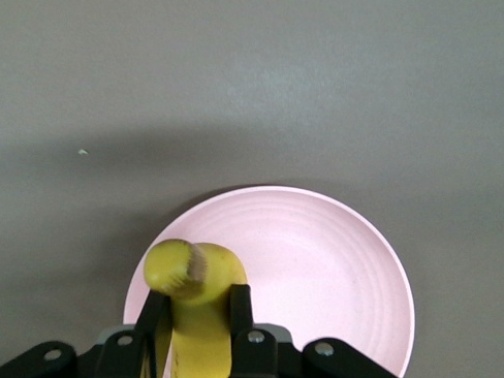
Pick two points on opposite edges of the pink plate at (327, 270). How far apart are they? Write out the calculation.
Real span ≈ 17.5 cm
Edge pixels: (204, 201), (415, 336)
Span in the image = √((415 - 204)² + (336 - 201)²) = 250 px
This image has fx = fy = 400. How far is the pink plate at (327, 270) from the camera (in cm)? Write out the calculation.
Depth = focal length × real span / span in the image = 400 × 17.5 / 250 = 28.0 cm
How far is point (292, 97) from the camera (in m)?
0.286
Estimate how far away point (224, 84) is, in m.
0.285
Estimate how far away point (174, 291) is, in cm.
14.0
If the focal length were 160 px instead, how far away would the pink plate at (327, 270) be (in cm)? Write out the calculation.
Depth = focal length × real span / span in the image = 160 × 17.5 / 250 = 11.2 cm
